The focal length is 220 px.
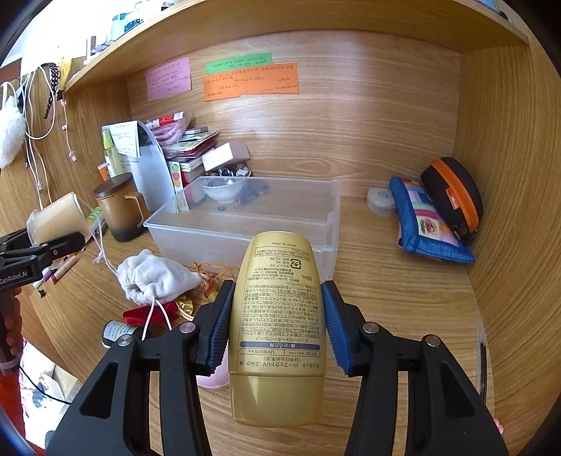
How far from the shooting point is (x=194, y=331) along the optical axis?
0.071 meters

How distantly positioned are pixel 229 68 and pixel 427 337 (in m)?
0.482

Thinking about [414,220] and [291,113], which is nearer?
[414,220]

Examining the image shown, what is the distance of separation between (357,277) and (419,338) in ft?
0.375

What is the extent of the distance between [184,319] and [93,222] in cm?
35.6

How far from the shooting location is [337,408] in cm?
13.9

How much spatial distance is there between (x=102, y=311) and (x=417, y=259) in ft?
1.546

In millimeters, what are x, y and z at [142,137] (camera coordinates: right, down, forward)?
(-258, -183, 327)

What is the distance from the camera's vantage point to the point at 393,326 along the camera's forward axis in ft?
0.659

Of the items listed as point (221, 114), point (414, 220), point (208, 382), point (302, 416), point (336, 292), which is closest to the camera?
point (302, 416)

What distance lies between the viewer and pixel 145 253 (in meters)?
0.234

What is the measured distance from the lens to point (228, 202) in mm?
399

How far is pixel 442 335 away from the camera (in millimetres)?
176

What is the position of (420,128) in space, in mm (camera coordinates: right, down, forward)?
(266, -195, 304)

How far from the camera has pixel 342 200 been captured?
16.70 inches

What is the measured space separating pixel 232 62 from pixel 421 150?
0.408 meters

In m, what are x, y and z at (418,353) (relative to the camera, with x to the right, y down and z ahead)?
(0.054, 0.046, 0.060)

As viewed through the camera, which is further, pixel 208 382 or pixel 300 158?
pixel 300 158

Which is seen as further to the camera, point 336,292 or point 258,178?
point 258,178

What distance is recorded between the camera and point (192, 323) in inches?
2.95

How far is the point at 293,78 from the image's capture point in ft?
1.062

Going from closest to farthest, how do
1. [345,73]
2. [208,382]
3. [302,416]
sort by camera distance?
[302,416] → [208,382] → [345,73]

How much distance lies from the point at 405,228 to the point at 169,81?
56.1cm
